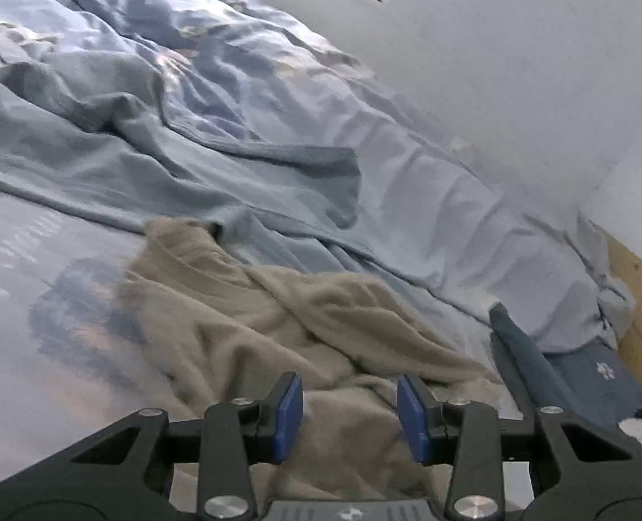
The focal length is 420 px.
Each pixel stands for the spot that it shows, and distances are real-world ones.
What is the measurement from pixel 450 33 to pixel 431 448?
1.450m

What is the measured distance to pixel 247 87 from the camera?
0.784 metres

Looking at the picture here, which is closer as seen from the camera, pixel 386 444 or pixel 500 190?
pixel 386 444

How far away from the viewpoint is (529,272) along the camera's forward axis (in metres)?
0.955

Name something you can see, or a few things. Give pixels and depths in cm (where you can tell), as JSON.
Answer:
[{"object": "crumpled beige garment", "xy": [271, 326]}, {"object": "rumpled blue duvet", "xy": [225, 71], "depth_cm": 77.6}, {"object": "grey-blue garment", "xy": [43, 134], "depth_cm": 31.2}]

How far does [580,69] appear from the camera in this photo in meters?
1.276

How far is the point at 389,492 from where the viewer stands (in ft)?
0.813

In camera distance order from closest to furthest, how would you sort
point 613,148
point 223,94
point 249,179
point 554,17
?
point 249,179
point 223,94
point 554,17
point 613,148

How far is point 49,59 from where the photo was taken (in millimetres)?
401

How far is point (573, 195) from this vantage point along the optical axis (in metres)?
1.506

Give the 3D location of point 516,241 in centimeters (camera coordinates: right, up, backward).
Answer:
(48.4, 5.0, -97.9)

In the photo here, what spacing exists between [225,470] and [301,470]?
158 mm

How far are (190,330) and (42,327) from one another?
92 millimetres

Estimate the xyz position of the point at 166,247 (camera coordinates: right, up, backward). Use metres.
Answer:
(-0.113, 0.010, -0.295)

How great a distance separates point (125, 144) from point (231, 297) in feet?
0.713

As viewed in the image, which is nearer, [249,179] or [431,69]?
[249,179]

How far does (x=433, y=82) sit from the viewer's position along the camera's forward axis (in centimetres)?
130.0

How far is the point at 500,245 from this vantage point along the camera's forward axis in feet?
3.150
